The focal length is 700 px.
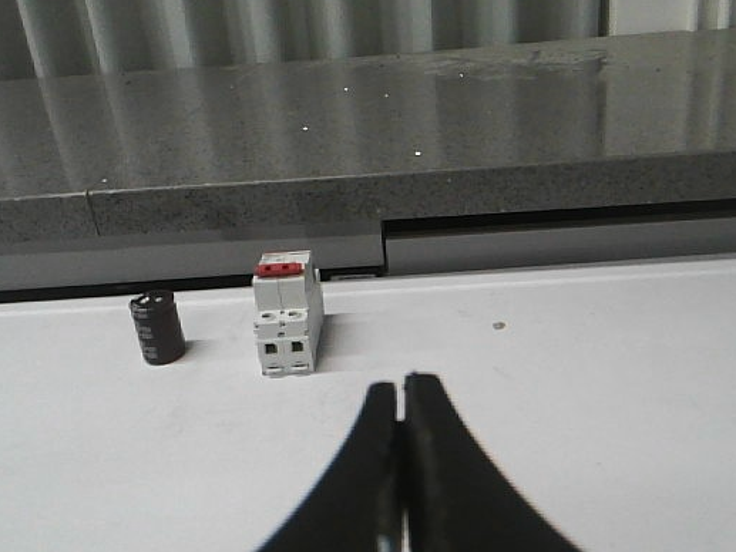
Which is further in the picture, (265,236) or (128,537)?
(265,236)

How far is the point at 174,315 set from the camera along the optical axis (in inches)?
19.83

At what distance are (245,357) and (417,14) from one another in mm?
649

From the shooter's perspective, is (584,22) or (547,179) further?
(584,22)

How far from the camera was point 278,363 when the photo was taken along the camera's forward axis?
0.48 metres

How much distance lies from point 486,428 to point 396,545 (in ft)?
1.14

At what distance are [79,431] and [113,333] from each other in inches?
4.77

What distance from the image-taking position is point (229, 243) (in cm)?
59.1

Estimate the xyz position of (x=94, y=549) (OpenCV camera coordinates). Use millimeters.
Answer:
(-134, 135, 362)

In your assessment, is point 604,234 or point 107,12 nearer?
point 604,234

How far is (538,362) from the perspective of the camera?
46.5 centimetres

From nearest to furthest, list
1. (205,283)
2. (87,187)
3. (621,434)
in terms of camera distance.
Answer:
1. (621,434)
2. (87,187)
3. (205,283)

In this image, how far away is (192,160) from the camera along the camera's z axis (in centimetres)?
61.4

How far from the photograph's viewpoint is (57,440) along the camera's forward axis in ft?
1.46

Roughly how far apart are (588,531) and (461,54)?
0.76 metres

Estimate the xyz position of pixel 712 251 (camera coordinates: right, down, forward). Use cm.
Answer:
(28.9, -2.1, 57.9)

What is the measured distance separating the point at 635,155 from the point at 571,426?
23.3cm

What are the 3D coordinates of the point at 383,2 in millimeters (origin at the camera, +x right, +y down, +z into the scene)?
(22, -392, 988)

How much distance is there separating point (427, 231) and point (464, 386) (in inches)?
7.10

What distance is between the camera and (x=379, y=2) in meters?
0.99

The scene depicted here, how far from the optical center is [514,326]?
50.8cm

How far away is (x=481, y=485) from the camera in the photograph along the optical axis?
8.1cm

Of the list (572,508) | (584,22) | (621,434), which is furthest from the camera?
(584,22)
